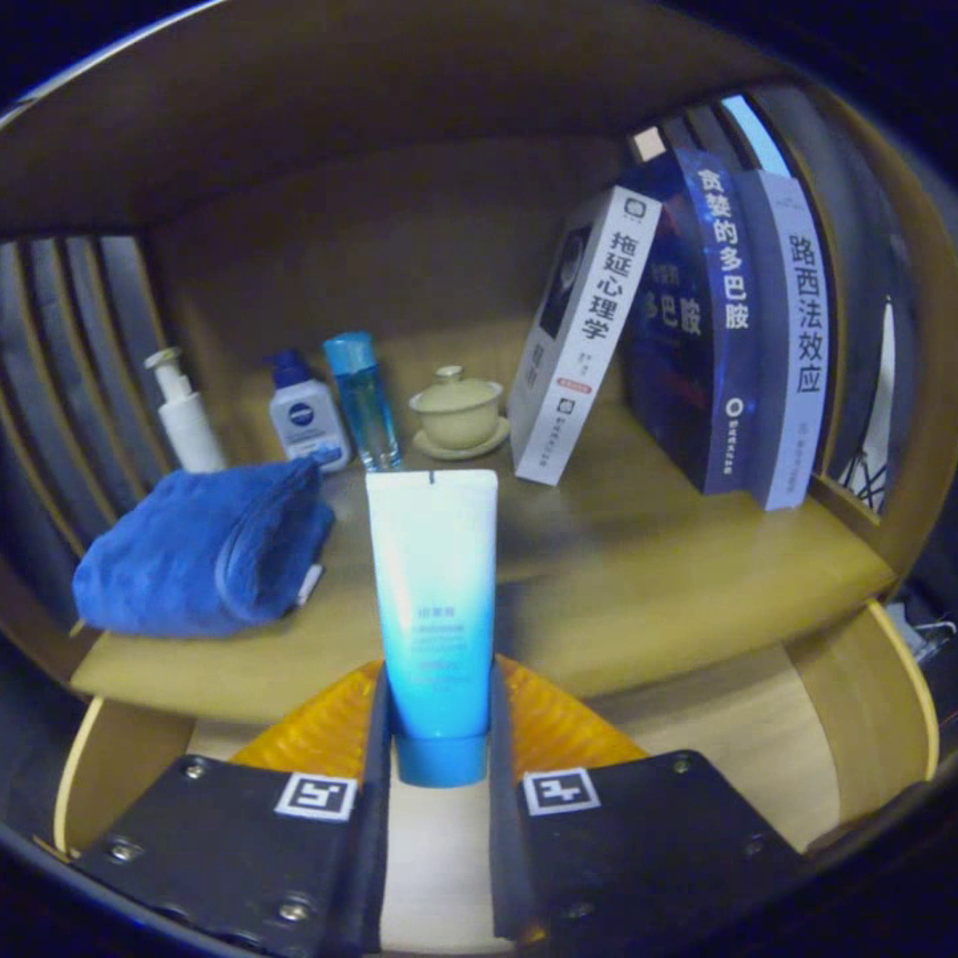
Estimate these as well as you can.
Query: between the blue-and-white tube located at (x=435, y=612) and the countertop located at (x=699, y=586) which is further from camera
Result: The countertop.
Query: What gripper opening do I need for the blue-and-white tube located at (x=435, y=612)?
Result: Approx. 0.033 m.
